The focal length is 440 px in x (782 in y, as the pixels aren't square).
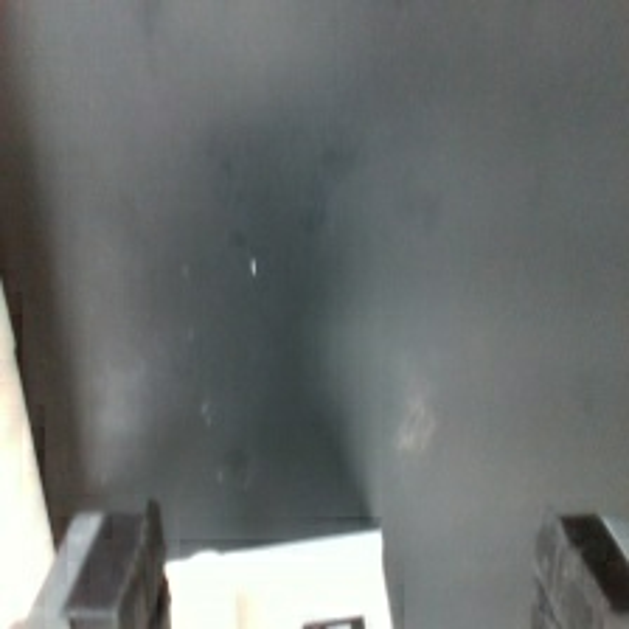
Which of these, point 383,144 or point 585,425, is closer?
point 383,144

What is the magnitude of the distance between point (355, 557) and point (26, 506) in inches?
4.16

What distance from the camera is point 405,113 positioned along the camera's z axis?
0.127 metres

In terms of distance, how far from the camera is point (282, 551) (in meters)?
0.155

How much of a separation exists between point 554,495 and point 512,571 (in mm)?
22

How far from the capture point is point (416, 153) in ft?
0.425

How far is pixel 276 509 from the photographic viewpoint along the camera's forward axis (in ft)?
0.504

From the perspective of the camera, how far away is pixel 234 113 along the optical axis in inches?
4.89

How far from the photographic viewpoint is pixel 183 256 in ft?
0.434

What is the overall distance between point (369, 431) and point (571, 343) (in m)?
0.068

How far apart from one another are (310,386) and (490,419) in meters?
0.061

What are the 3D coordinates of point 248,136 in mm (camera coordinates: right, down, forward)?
(-20, -28, 126)

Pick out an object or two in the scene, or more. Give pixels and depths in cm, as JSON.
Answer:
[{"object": "white strip", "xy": [15, 422], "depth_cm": 13.5}]

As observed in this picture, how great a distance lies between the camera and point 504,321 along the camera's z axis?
14.3 cm

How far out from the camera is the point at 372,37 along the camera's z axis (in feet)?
0.401

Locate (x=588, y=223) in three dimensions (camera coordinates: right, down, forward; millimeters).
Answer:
(83, -15, 137)

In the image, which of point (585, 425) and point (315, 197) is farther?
point (585, 425)
